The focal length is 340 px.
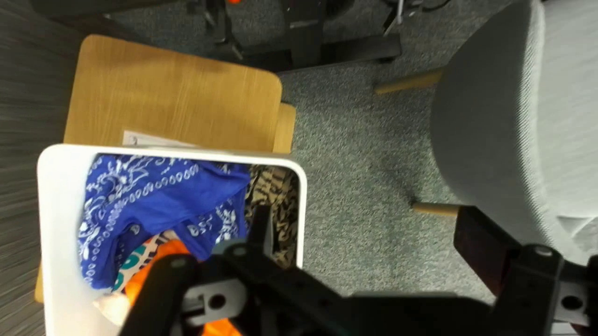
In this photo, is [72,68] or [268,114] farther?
[72,68]

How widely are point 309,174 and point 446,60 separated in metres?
0.587

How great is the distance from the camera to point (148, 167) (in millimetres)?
423

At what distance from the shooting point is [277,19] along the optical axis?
1.138m

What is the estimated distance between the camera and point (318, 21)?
69.7 centimetres

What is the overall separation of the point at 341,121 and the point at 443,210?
16.83 inches

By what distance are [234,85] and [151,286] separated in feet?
1.475

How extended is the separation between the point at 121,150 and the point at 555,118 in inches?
29.36

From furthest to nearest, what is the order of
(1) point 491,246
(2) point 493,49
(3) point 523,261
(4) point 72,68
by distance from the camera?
(4) point 72,68
(2) point 493,49
(1) point 491,246
(3) point 523,261

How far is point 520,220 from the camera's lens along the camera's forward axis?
1.512ft

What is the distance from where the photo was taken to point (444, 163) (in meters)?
0.686

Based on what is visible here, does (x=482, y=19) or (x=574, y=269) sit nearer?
(x=574, y=269)

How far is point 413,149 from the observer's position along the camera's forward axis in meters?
1.160

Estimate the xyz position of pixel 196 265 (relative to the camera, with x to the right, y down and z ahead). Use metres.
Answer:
(-0.033, 0.030, 0.108)

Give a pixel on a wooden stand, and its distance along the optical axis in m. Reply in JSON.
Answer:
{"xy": [177, 93], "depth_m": 0.517}

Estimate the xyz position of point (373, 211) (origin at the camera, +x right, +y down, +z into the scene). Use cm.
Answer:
(25.5, 14.3, 118.6)

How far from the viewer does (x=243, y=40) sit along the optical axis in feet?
3.776

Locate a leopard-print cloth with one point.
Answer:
(275, 210)

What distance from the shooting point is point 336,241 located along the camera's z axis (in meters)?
1.206
